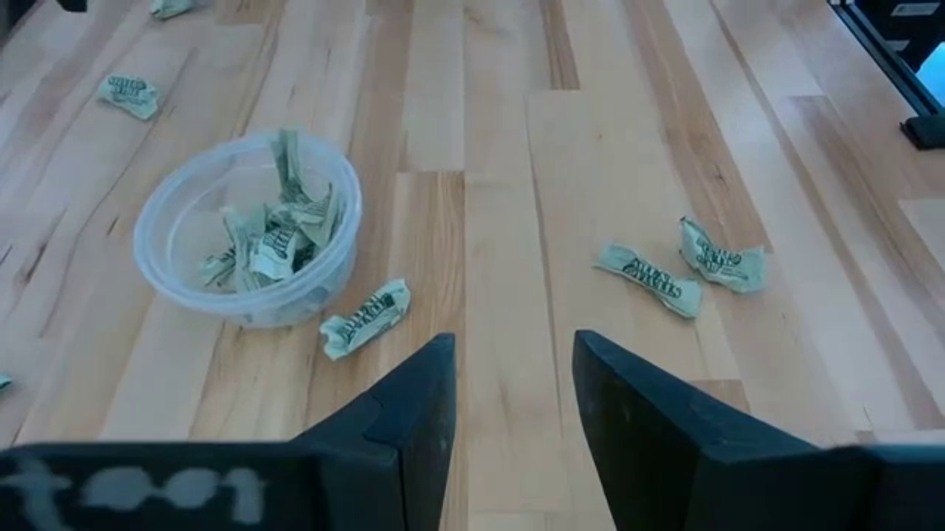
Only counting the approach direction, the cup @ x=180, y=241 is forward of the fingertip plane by 13.6 centimeters.
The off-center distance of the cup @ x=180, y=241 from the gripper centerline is 16.1 centimeters left.
